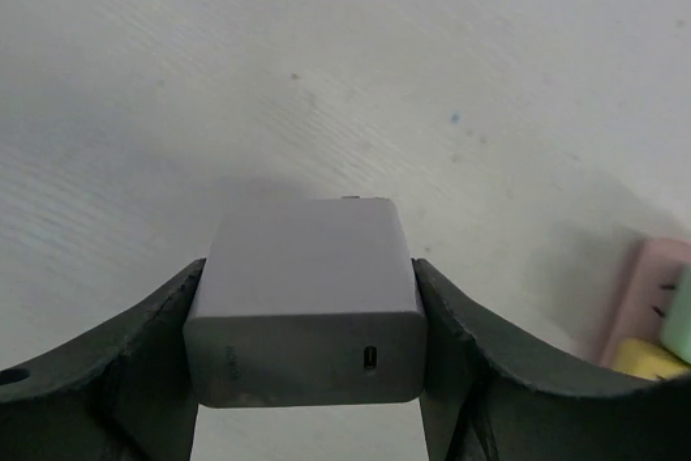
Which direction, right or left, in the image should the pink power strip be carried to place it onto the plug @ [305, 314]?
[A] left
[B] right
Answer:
[A]
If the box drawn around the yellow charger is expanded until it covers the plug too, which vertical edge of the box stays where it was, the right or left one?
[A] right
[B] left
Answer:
[A]
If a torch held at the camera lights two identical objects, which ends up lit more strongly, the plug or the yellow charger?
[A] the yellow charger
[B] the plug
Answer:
[B]
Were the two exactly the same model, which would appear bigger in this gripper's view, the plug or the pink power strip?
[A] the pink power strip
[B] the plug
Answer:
[B]
